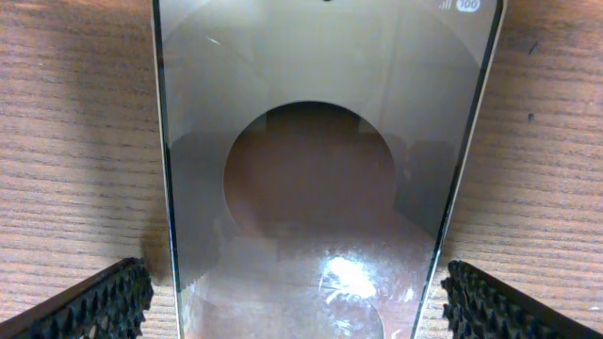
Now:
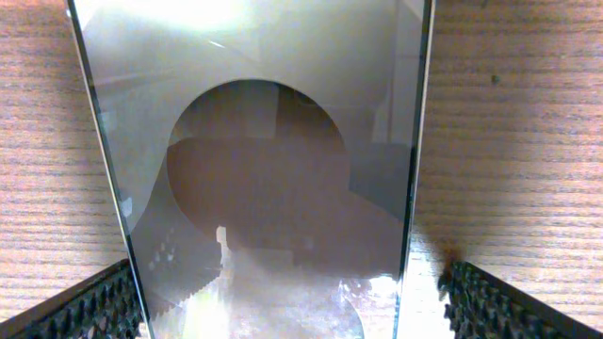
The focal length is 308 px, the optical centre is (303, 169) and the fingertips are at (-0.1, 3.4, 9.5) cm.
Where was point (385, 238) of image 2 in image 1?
[418, 251]
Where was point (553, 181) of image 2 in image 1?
[567, 210]
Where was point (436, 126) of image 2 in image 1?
[474, 155]
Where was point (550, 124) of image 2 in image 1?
[571, 161]
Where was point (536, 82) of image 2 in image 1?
[565, 123]
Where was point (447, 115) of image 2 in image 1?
[484, 145]
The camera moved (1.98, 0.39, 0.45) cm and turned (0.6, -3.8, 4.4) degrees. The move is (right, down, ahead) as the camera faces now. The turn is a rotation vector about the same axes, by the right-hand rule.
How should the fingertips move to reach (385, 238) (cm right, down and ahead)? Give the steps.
In image 1: (418, 251)
Lens distortion: small
Without the rotation = (418, 251) rotated by (-0.6, 3.8, -4.4) degrees = (449, 247)
Shift in x = 449 - 385 = 64 px
Pixels from centre = 449 - 303 = 146 px
Depth = (focal length * move right - pixels from centre * move ahead) / shift = (308 * 1.98 - 146 * 0.45) / 64 = (609.84 - 65.7) / 64 = 544.14 / 64 = 8.5 cm
Right of the camera = (x - centre x) * depth / focal length = (385 - 303) * 8.5 / 308 = 2.3 cm
Down from the camera = (y - centre y) * depth / focal length = (238 - 169) * 8.5 / 308 = 1.9 cm
Offset = (right, down, depth) - fingertips = (2.3, 1.9, 8.5) - (-0.1, 3.4, 9.5) = (2.4, -1.5, -1.0) cm
Would closing now pinch that exact spot? maybe
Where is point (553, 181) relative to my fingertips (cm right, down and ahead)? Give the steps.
In image 1: (567, 210)
Lens distortion: small
Without the rotation = (567, 210) rotated by (-0.6, 3.8, -4.4) degrees = (608, 193)
Shift in x = 608 - 553 = 55 px
Pixels from centre = 608 - 303 = 305 px
Depth = (focal length * move right - pixels from centre * move ahead) / shift = (308 * 1.98 - 305 * 0.45) / 55 = (609.84 - 137.25) / 55 = 472.59 / 55 = 8.6 cm
Right of the camera = (x - centre x) * depth / focal length = (553 - 303) * 8.6 / 308 = 7.0 cm
Down from the camera = (y - centre y) * depth / focal length = (181 - 169) * 8.6 / 308 = 0.3 cm
Offset = (right, down, depth) - fingertips = (7.0, 0.3, 8.6) - (-0.1, 3.4, 9.5) = (7.1, -3.1, -0.9) cm
Would closing now pinch that exact spot? no
